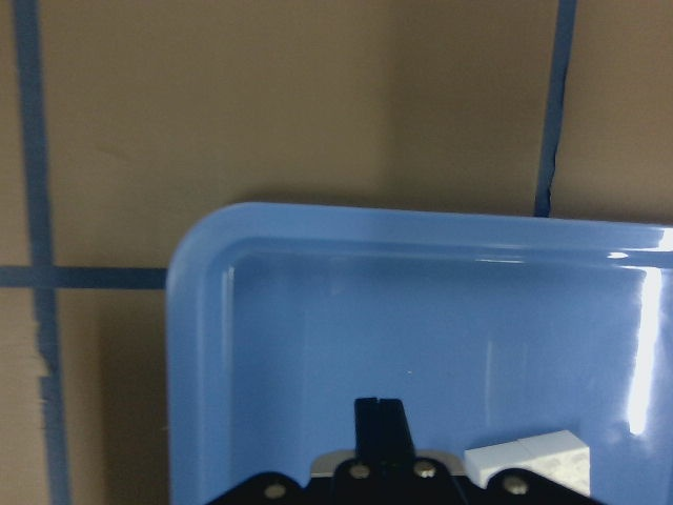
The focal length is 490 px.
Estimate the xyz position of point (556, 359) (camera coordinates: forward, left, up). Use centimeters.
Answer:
(27.1, -12.1, -5.8)

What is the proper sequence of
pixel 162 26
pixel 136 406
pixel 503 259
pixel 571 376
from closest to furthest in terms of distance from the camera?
pixel 162 26 < pixel 136 406 < pixel 503 259 < pixel 571 376

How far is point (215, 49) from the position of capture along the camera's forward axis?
21.3 centimetres

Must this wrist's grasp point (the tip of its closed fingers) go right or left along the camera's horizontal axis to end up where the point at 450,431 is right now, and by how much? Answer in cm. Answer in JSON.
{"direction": "right", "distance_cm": 4.8}

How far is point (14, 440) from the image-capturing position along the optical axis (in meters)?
0.227

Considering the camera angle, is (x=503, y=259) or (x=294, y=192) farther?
(x=503, y=259)

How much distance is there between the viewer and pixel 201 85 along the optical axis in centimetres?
21.4

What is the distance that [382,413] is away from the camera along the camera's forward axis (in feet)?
0.473

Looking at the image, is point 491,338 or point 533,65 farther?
point 491,338

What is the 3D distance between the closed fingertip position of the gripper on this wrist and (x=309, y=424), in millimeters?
100

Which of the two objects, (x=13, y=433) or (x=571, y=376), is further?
(x=571, y=376)

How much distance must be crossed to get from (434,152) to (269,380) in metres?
0.139

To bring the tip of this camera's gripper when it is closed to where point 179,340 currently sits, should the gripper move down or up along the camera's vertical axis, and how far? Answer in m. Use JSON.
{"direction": "up", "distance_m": 0.022}

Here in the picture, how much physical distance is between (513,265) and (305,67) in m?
0.145

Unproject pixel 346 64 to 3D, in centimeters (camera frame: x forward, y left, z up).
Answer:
(22.4, -0.3, 8.7)

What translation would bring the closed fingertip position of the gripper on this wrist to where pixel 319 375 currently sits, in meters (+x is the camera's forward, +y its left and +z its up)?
(0.087, 0.023, -0.004)

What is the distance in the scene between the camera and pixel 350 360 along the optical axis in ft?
0.817

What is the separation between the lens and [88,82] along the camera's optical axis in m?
0.206

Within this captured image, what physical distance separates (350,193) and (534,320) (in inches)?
4.86

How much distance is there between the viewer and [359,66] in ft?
0.740

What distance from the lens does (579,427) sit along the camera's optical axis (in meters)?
0.282

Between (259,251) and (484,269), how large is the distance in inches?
4.57

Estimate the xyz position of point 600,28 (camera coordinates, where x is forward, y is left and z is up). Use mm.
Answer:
(244, -131, 113)

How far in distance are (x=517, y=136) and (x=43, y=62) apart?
0.218 metres

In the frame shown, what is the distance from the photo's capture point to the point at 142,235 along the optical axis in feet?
0.725

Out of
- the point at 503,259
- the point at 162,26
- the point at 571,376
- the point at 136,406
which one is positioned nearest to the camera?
the point at 162,26

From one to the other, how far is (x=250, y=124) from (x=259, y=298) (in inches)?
3.19
